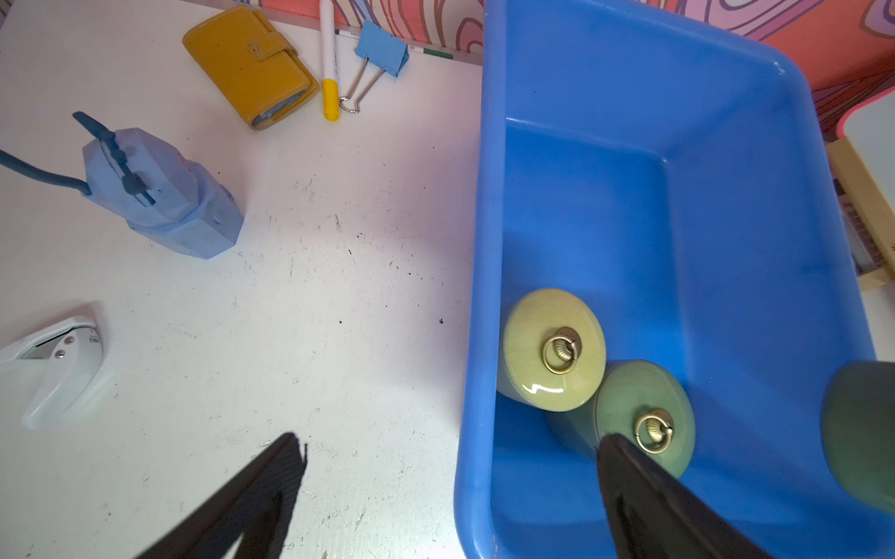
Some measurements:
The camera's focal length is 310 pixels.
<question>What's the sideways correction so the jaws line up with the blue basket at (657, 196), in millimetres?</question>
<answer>right 252 millimetres</answer>
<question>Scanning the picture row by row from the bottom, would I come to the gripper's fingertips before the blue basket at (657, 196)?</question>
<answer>yes</answer>
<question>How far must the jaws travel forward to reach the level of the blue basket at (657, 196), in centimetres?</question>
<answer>31.5 centimetres</answer>
